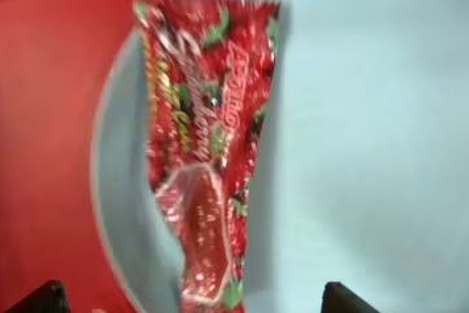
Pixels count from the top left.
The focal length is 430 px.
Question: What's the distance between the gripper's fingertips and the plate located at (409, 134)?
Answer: 4 inches

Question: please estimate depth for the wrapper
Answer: 7 inches

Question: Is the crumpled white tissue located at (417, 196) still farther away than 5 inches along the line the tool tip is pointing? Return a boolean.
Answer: not in this picture

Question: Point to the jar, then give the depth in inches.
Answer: not in view

